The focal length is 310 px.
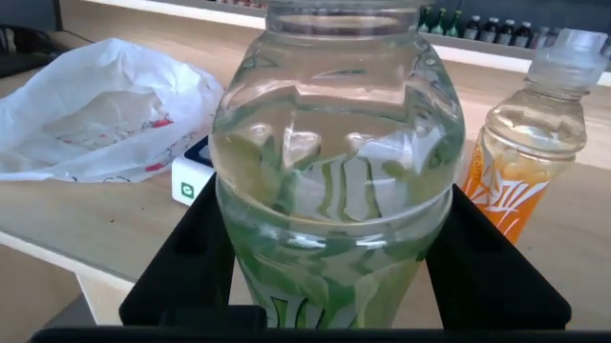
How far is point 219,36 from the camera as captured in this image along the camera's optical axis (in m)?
0.69

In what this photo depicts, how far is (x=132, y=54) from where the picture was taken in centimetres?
55.5

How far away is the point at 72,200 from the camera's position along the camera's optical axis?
1.192 feet

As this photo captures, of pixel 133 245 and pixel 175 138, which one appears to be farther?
pixel 175 138

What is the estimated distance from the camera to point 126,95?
59.1 centimetres

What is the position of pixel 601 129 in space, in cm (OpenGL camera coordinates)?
(51.2, 7.5, -52.9)

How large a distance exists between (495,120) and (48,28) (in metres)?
0.81

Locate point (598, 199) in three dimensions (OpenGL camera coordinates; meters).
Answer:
(0.453, -0.041, -0.474)

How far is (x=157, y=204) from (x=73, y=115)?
292mm

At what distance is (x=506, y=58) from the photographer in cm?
46.1

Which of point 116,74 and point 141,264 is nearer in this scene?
point 141,264

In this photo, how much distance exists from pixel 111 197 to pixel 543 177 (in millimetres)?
435

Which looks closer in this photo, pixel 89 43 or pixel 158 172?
pixel 158 172

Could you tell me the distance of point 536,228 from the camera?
1.340 feet

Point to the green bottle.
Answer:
(335, 200)

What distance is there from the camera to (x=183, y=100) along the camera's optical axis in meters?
0.56

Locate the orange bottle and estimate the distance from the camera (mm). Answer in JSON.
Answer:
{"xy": [530, 162], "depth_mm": 228}

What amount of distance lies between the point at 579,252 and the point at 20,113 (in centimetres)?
75.5

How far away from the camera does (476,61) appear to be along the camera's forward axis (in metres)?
0.47
